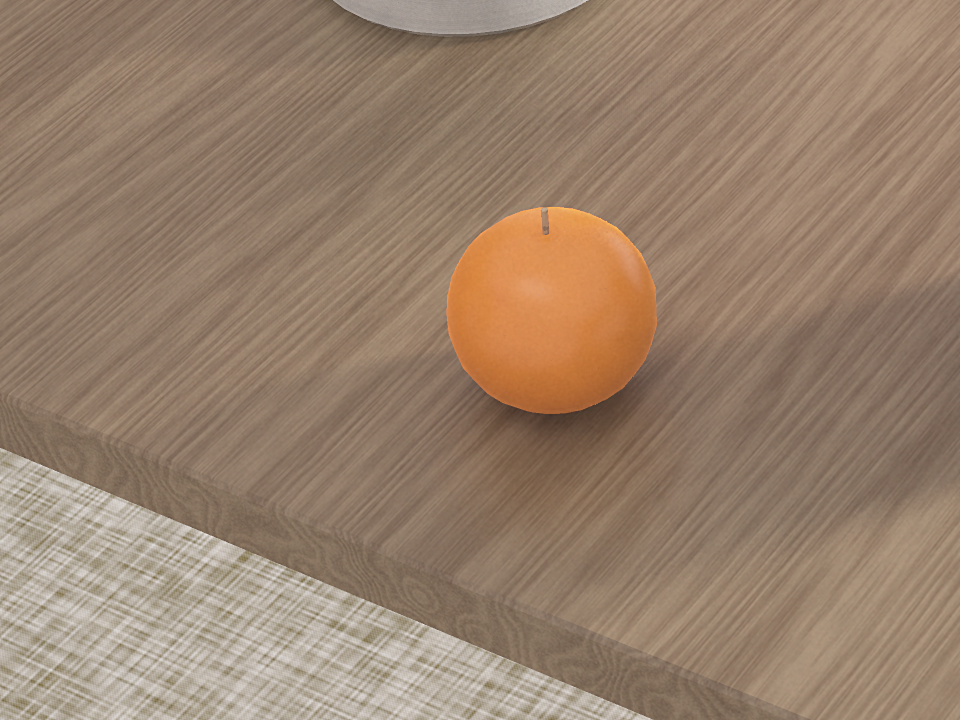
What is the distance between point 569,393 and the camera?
1116 millimetres

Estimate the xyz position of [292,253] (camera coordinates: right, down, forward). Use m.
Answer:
(-0.072, -0.041, 1.233)

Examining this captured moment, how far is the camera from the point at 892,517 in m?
1.092

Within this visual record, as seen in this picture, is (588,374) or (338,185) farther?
(338,185)

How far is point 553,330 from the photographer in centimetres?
110.2

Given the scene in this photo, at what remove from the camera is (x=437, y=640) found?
87.98 inches

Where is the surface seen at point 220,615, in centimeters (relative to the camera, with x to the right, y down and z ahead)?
(-18.4, 18.1, 227.1)

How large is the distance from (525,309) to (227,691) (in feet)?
3.777

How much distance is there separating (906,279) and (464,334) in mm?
181

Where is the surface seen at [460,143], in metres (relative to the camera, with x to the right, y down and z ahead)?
(-0.008, -0.087, 1.282)

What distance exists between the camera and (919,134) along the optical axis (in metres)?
1.264

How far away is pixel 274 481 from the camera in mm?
1130

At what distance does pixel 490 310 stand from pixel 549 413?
49mm

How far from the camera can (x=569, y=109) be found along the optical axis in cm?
129.5

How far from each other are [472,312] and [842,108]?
0.239 metres

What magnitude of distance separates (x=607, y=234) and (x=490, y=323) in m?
0.053

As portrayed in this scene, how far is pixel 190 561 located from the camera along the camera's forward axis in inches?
91.23

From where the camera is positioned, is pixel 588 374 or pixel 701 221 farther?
pixel 701 221

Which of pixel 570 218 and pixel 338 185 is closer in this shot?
pixel 570 218

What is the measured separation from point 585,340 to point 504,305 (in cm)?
3.0

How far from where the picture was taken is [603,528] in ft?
3.602
